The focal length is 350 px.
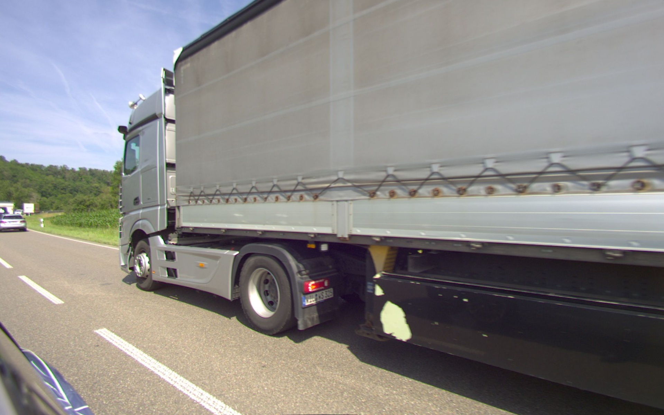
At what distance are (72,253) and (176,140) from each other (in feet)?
35.7

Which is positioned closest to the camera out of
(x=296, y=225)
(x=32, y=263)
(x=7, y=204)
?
(x=296, y=225)

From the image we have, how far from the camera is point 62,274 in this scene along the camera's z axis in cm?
858

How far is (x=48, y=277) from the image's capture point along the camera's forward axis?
8.18 meters

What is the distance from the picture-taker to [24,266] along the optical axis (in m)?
9.97

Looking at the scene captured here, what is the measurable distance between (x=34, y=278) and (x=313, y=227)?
27.0 ft

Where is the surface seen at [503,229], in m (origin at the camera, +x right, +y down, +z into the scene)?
(1.22, 0.15, 2.38)

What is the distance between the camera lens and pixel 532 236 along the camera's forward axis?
2.28 m

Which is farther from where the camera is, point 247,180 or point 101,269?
point 101,269

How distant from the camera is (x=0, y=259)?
38.0 feet

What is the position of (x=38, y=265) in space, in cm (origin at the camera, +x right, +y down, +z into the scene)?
(-850, 170, 1016)

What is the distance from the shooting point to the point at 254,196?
5.76 meters

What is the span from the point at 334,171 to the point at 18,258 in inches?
547

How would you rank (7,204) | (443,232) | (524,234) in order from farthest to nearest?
(7,204) → (443,232) → (524,234)

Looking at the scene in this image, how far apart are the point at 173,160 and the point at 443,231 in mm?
4613

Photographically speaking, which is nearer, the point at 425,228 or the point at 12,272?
the point at 425,228

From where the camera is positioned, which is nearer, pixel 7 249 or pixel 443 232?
pixel 443 232

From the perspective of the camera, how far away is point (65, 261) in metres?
10.8

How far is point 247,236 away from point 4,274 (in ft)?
25.3

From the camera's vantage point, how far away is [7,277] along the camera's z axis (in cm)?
832

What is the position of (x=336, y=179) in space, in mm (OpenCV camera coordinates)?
(92, -256, 3344)

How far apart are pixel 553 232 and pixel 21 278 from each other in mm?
10597

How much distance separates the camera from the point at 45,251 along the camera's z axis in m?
14.3
